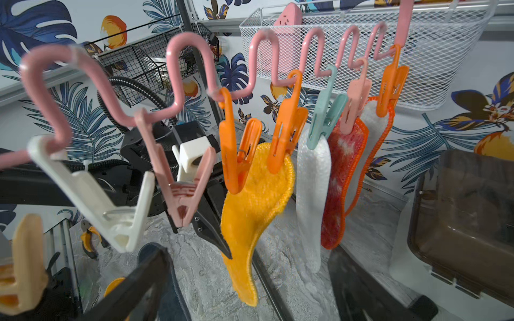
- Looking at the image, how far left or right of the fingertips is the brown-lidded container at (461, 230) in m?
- Right 0.27 metres.
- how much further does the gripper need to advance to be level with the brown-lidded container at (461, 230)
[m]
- 0.11 metres.
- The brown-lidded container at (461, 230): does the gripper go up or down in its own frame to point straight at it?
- Down.
